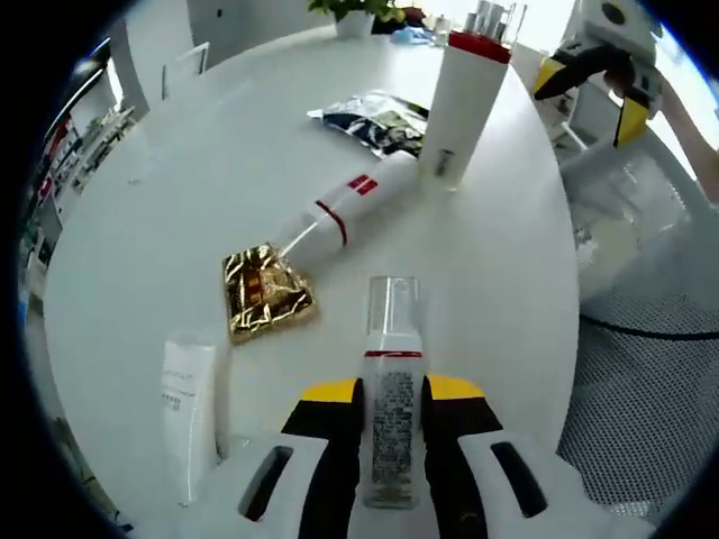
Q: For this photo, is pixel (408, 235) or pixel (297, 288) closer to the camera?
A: pixel (297, 288)
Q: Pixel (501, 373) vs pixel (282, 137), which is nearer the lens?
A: pixel (501, 373)
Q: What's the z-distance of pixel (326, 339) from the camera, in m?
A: 0.134
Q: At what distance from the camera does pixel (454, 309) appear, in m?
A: 0.147
